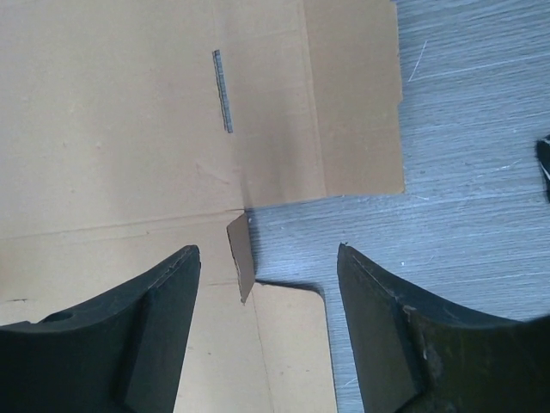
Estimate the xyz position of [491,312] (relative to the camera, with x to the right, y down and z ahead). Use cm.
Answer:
(17.5, 8.1, 26.5)

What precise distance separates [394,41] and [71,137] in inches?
10.21

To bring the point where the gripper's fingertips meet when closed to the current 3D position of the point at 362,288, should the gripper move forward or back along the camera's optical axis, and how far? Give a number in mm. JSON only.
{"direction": "back", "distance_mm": 41}

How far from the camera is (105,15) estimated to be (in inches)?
9.92

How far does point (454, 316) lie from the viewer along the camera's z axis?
7.0 centimetres

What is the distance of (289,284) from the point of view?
0.281 meters

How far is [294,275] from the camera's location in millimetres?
278

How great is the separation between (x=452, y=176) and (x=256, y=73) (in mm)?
163

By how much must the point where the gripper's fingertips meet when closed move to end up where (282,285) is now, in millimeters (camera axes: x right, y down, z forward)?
(12, 44, 132)

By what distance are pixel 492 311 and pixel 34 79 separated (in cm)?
41.1

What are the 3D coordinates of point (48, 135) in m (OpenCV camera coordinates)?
(-0.184, -0.062, 0.277)

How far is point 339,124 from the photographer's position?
248 millimetres

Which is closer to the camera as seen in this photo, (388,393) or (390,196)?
(388,393)

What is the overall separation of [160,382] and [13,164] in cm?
28.1

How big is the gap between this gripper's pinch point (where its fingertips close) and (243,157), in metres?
0.128

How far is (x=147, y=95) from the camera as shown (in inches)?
10.26

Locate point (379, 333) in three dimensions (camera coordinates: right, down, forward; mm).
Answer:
(30, 34, 92)

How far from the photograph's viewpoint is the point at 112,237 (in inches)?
11.40

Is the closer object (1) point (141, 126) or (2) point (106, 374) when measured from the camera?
(2) point (106, 374)

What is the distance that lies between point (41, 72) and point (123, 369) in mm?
284

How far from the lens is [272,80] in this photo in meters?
0.247

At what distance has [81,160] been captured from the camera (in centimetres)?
27.9

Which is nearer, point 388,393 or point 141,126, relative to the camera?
point 388,393

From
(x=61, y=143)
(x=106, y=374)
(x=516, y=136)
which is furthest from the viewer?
(x=61, y=143)

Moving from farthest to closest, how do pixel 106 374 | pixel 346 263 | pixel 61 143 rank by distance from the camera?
pixel 61 143, pixel 346 263, pixel 106 374

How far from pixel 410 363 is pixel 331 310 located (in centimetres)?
21.6

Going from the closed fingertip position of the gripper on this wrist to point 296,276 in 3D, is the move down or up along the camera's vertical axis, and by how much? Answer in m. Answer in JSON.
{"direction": "down", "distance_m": 0.037}
